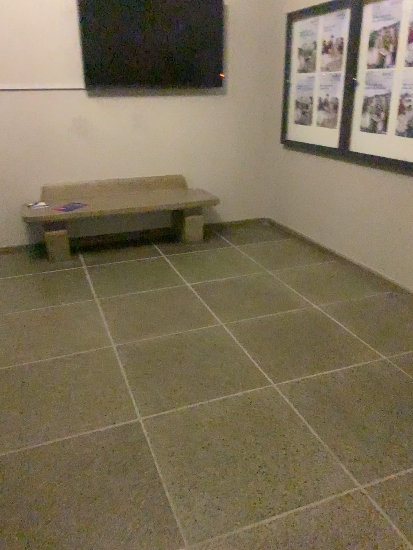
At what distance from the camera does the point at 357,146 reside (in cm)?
350

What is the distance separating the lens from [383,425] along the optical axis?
204 centimetres

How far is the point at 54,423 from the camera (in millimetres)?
2066

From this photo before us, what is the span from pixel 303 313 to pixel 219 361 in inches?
31.5

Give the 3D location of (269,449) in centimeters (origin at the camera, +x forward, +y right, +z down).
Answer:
(191, 27, 76)

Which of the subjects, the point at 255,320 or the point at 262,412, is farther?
the point at 255,320

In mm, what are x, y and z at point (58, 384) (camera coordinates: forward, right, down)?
(2336, -756, 593)

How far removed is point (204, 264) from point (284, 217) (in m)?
1.29

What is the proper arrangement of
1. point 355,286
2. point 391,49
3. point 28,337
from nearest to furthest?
point 28,337 < point 391,49 < point 355,286

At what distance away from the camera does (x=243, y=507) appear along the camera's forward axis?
5.41 feet

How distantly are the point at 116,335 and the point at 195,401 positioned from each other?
82cm

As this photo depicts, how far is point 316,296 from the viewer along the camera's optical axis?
331cm

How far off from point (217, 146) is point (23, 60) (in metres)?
1.88

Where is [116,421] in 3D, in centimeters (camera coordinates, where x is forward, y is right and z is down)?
(208, -41, 70)

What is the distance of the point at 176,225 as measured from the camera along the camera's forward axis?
4.50m

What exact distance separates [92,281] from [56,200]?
3.17 feet

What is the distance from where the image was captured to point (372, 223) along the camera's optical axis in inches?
135

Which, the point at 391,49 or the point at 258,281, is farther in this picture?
the point at 258,281

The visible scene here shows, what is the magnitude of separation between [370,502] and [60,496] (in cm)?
114

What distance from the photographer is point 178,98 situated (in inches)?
169

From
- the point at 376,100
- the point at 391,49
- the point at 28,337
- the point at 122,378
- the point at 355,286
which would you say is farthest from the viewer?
the point at 355,286

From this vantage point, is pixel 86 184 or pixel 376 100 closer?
pixel 376 100

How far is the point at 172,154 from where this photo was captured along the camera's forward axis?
4.45 meters
